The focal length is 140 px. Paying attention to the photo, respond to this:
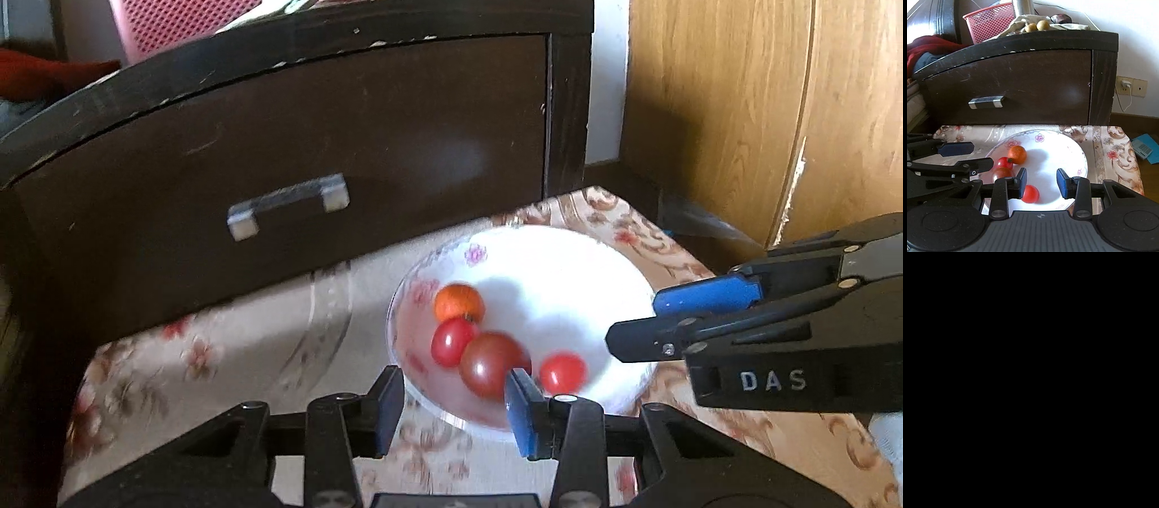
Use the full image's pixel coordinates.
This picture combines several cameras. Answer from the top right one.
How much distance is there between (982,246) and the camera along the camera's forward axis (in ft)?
0.111

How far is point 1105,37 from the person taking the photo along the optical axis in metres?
0.183

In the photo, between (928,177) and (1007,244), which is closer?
(1007,244)

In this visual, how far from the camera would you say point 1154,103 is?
550 mm

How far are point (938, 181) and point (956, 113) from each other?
1.077 ft

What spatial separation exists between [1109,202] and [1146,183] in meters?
0.589

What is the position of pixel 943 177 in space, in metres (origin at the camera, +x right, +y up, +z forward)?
(-0.079, -0.042, 0.100)

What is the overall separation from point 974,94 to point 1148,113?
0.806 m

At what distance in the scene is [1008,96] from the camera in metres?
0.307

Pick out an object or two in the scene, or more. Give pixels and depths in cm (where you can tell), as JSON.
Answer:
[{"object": "floral tablecloth", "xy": [1114, 155], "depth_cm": 23.8}, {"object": "charger", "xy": [1126, 84], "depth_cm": 54.4}, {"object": "metal handle", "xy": [986, 102], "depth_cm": 30.8}, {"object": "small red tomato", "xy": [1004, 163], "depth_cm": 23.0}, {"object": "pink mesh basket", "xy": [990, 21]}, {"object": "dark wooden cabinet", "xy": [1022, 81], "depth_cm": 27.9}]

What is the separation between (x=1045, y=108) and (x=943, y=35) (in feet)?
2.082

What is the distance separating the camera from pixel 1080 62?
9.00 inches

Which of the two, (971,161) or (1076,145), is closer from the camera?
(971,161)

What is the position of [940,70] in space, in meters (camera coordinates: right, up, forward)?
(-0.244, 0.149, 0.301)

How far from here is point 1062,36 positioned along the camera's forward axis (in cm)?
20.5

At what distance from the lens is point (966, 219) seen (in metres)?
0.046

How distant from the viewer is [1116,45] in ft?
0.608

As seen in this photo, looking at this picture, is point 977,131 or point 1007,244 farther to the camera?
point 977,131
